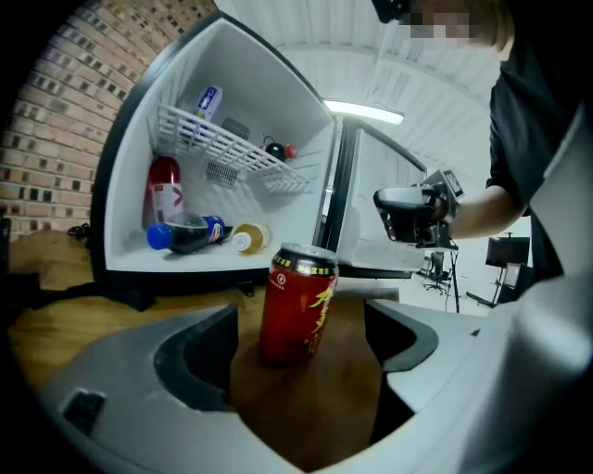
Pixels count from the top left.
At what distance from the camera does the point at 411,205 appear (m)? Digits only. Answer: 0.19
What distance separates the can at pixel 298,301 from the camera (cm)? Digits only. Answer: 12
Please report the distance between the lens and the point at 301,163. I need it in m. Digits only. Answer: 0.41
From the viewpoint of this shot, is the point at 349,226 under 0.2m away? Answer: no
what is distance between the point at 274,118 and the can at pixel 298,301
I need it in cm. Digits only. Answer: 55
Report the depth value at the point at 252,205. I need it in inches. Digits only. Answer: 18
